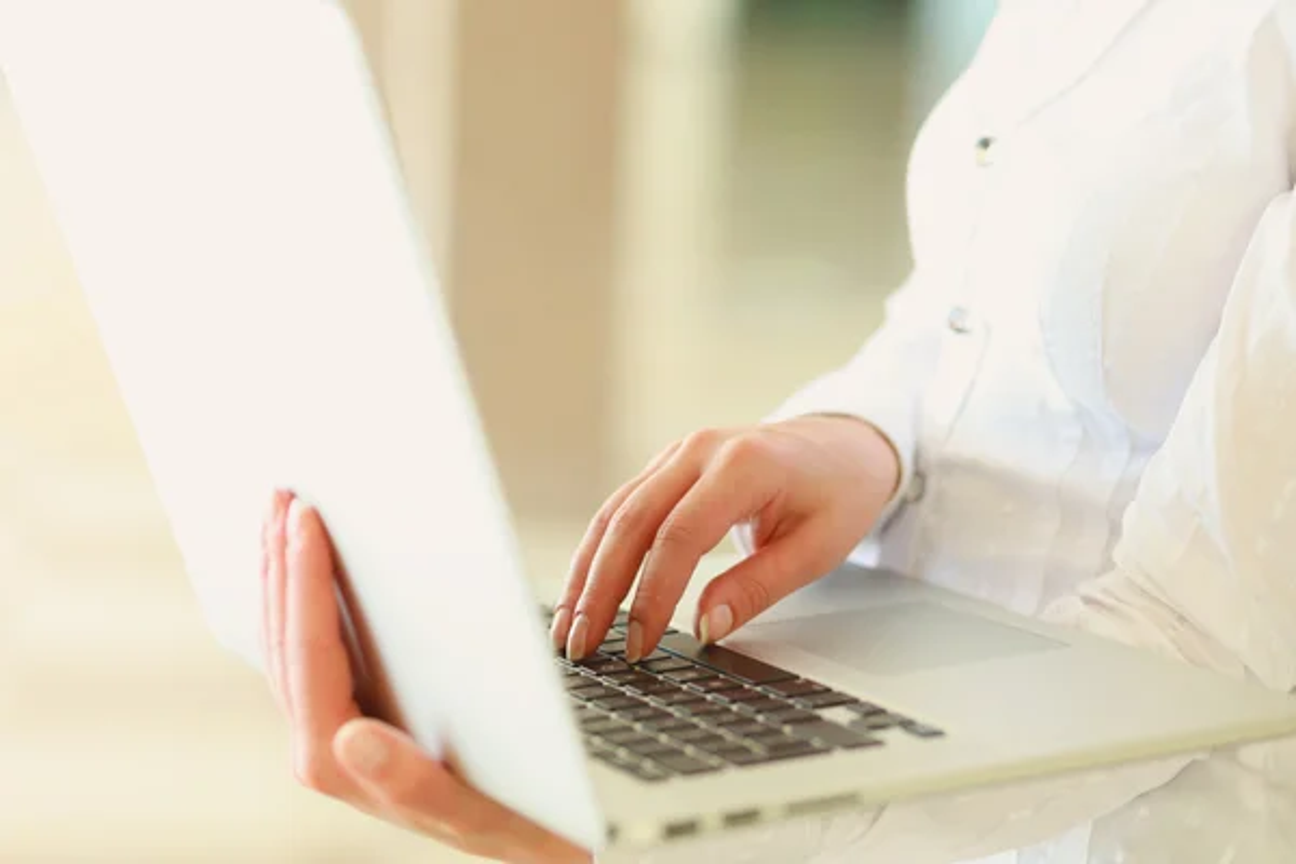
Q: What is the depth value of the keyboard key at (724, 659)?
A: 1.18 m, roughly.
